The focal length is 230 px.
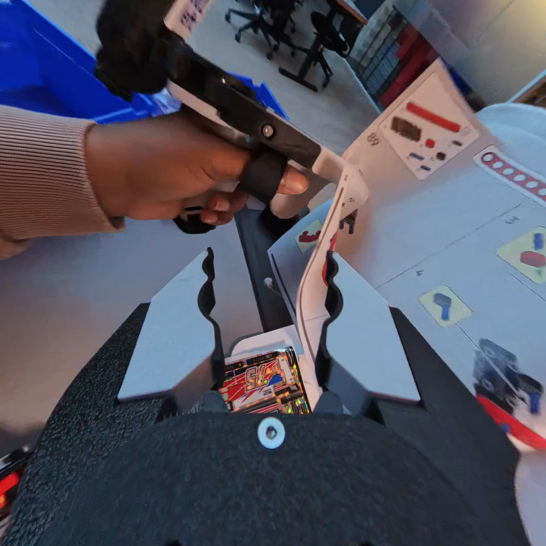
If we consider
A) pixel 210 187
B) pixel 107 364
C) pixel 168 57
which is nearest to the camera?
pixel 107 364

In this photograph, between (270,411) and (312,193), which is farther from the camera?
(270,411)

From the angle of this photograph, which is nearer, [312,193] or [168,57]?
[168,57]

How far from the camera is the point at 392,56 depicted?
3837mm

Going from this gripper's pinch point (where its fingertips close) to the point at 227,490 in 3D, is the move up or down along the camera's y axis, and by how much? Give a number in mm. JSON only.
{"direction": "down", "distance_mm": 54}

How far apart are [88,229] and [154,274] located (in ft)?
0.557

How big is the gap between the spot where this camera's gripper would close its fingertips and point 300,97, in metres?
3.175

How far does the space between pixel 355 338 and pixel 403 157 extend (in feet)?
0.521

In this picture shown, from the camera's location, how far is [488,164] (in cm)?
14.6

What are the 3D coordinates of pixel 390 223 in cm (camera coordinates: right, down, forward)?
(8.8, -3.7, 17.2)

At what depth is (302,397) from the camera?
32.2cm

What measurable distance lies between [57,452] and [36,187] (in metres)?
0.141

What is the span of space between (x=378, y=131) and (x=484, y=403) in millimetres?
186

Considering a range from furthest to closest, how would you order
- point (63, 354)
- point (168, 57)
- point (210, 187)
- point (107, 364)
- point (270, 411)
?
point (270, 411), point (63, 354), point (210, 187), point (168, 57), point (107, 364)

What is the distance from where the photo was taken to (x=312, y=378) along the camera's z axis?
350 mm

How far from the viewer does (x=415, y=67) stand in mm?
3639

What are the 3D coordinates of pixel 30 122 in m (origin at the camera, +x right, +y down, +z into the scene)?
(-0.126, -0.079, 0.119)

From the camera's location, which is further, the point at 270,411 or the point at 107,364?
the point at 270,411

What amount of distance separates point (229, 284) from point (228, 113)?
268 mm

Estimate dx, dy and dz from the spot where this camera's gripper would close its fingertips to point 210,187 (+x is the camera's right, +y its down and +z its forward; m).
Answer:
(-0.043, -0.046, 0.008)

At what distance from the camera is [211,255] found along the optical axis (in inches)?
5.35

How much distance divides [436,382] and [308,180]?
14.3 cm

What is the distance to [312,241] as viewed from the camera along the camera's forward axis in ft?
0.747

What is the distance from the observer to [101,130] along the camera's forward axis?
0.130 metres

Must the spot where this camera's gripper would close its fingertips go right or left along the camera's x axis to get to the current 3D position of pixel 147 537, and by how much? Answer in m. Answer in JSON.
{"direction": "left", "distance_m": 0.020}

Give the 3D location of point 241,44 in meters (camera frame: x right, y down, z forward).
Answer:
(-0.350, -2.503, 2.510)

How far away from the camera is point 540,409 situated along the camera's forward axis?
4.53 inches
